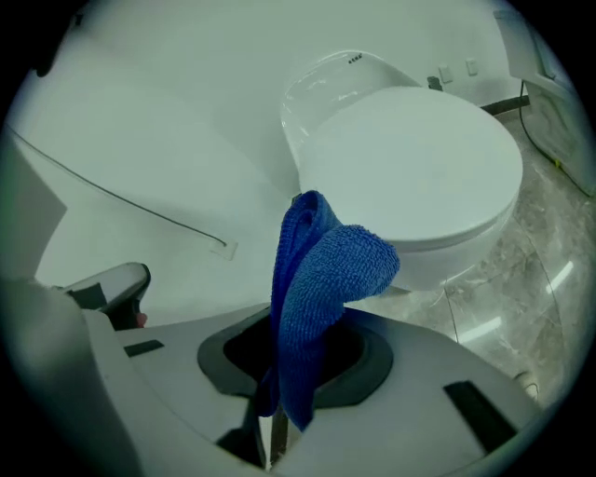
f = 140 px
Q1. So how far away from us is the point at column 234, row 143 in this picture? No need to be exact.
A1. The point at column 234, row 143 sits about 28 in away.

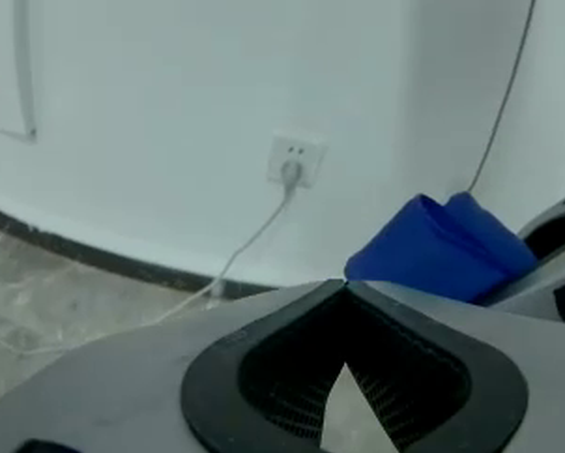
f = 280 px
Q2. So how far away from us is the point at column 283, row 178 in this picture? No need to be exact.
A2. The point at column 283, row 178 sits about 19 in away.

